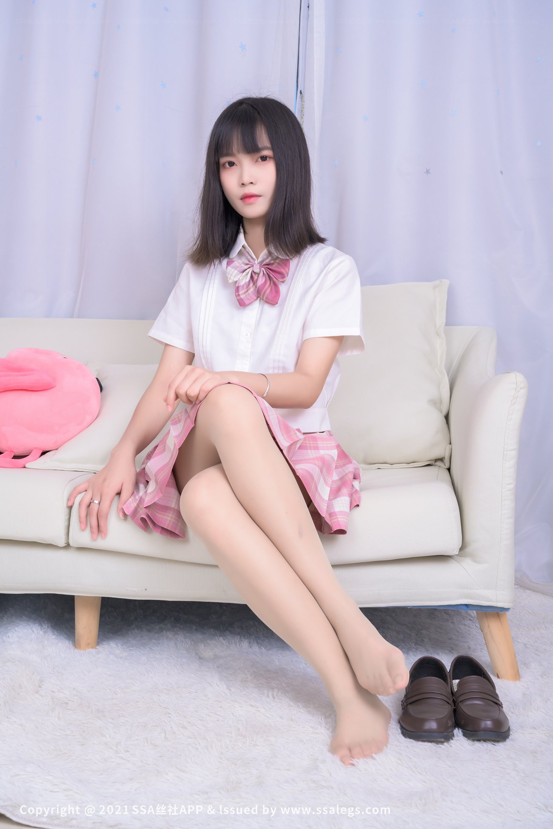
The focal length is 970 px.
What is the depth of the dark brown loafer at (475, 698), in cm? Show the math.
Edge pixels: (457, 655), (491, 741)
Actual span ≈ 16.4 cm
Span in the image = sqrt((491 - 457)^2 + (741 - 655)^2) = 92 px
Distance from the camera = focal length * actual span / span in the image = 970 * 16.4 / 92 = 172.9 cm
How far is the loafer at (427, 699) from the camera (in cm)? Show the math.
Edge pixels: (428, 656), (427, 741)
Actual span ≈ 15.3 cm
Span in the image = sqrt((428 - 427)^2 + (741 - 656)^2) = 85 px
Distance from the camera = focal length * actual span / span in the image = 970 * 15.3 / 85 = 174.6 cm
